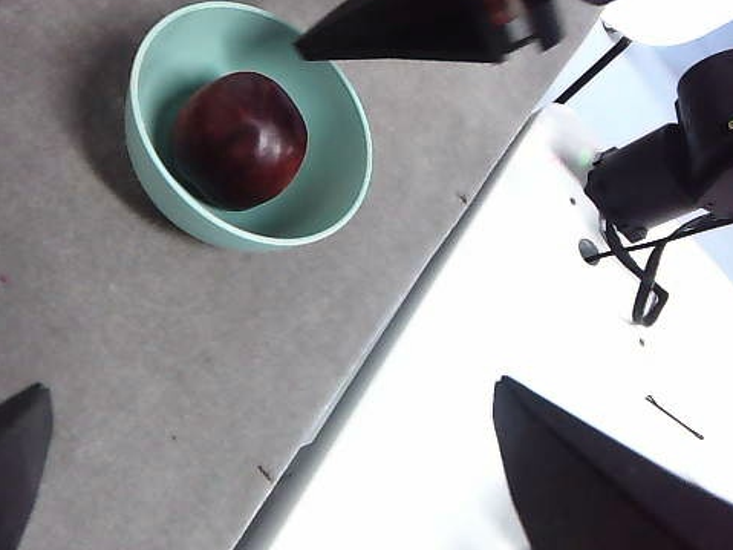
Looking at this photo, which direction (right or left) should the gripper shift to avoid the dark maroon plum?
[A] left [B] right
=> B
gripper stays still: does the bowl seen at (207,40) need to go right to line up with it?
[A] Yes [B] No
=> A
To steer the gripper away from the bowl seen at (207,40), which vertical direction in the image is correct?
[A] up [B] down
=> B
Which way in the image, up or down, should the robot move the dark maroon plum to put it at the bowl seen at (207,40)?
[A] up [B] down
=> A
